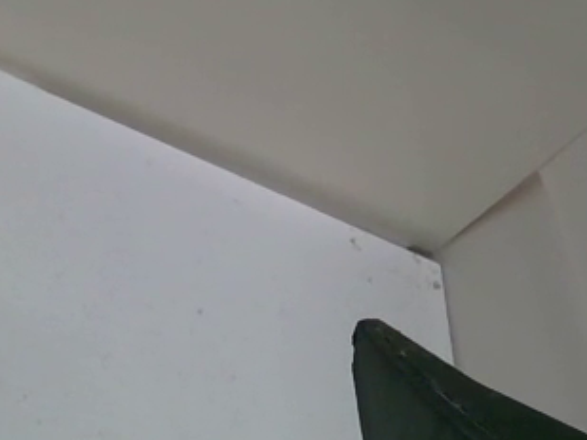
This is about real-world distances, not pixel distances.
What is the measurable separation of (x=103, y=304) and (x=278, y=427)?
163mm

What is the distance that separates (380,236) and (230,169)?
177 millimetres

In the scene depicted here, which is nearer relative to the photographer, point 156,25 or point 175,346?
point 175,346

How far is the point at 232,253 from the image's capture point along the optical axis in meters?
0.65

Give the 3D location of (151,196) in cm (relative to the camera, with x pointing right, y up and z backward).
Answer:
(-12.3, 2.0, -64.0)

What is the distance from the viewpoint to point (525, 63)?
64.2 cm

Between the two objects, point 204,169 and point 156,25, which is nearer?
point 156,25

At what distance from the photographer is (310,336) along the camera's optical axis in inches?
25.45

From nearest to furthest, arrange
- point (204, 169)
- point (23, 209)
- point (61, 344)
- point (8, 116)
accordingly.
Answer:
1. point (61, 344)
2. point (23, 209)
3. point (8, 116)
4. point (204, 169)

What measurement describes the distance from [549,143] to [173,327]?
0.38m

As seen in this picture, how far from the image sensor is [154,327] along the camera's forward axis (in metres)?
0.56

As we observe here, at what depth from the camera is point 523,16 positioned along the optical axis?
0.61 metres

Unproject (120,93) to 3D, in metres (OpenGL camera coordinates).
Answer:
(-0.155, 0.113, -0.662)

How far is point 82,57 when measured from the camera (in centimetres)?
63.3

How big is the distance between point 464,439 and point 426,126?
620mm

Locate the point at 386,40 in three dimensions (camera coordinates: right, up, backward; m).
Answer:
(0.073, 0.144, -0.624)

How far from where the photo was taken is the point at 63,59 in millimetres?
633

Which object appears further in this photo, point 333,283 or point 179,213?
point 333,283

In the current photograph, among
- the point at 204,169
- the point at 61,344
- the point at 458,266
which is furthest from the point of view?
the point at 458,266

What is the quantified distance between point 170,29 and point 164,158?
12.1 cm

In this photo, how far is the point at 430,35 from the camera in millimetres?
620

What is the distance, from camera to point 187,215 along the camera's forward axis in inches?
25.66

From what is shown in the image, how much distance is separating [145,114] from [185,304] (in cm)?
19.2
